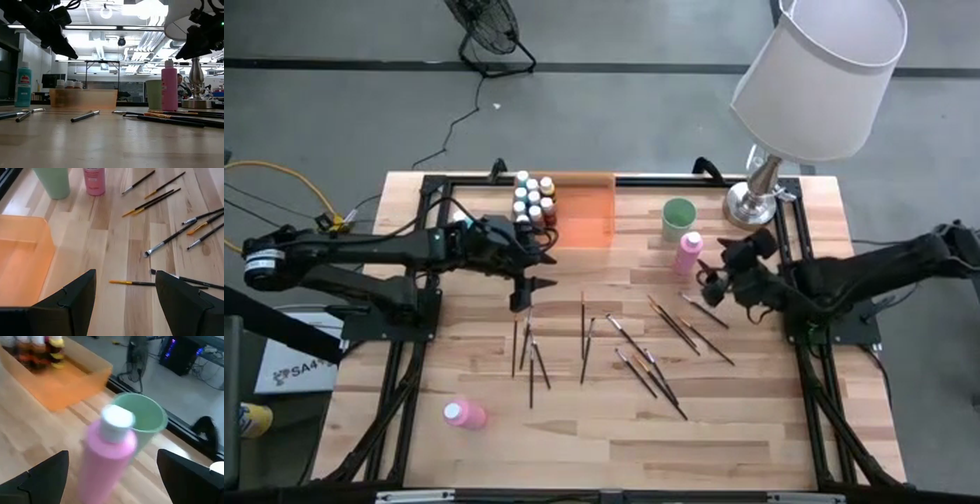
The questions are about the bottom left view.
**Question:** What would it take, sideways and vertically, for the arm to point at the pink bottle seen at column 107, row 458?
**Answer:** Left by 0.005 metres and down by 0.019 metres

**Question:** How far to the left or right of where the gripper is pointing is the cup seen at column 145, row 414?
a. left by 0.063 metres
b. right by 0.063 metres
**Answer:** b

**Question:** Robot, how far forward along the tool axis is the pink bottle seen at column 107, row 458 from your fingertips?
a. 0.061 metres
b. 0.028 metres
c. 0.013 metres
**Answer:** b

